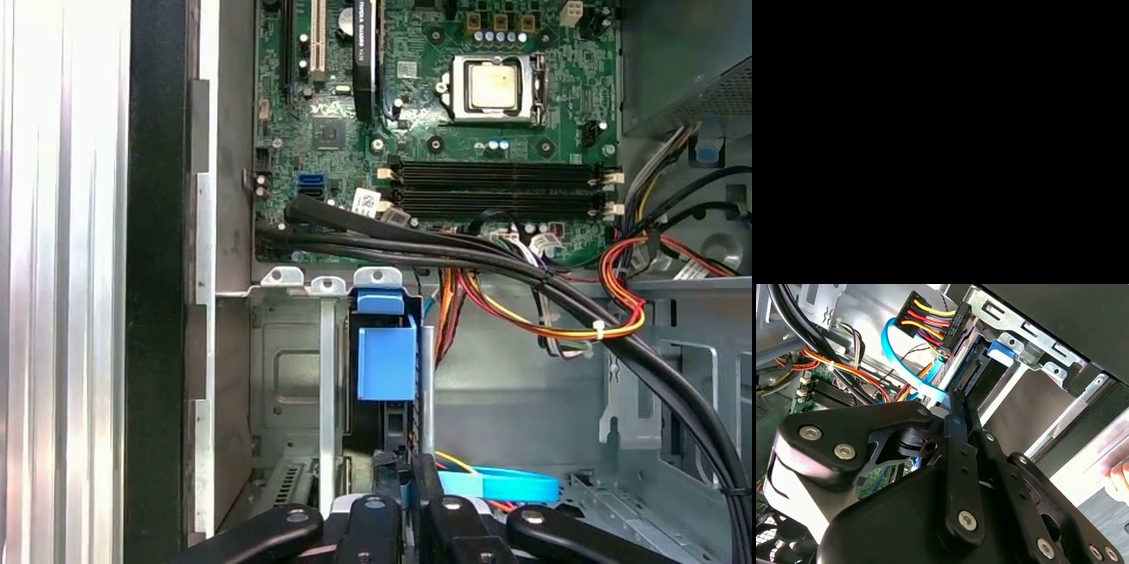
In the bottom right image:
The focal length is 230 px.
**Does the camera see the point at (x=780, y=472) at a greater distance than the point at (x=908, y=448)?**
No.

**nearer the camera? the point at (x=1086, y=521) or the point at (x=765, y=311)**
The point at (x=1086, y=521).

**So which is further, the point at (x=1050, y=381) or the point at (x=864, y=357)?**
The point at (x=864, y=357).

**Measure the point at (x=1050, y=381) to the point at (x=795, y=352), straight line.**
28.4 cm.

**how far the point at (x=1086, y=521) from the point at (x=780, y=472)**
11.2 cm.

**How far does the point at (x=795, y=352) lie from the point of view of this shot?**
27.1 cm.

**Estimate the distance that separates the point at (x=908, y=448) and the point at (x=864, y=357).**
23.8 cm.

